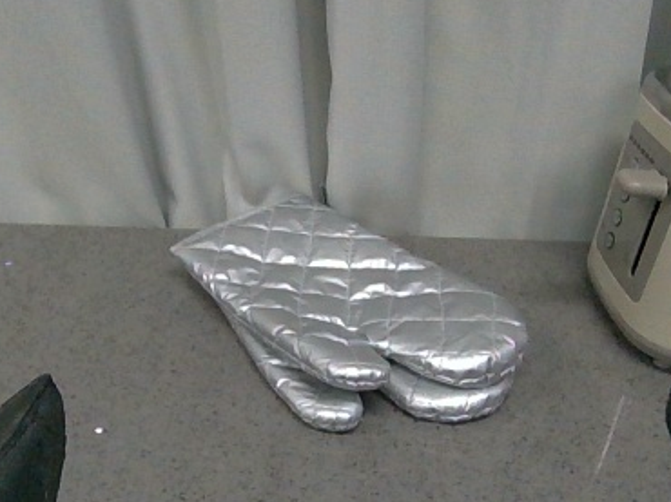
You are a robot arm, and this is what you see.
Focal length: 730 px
fingers to the silver oven mitt seen at column 340, row 310 how far
Round it.
17 inches.

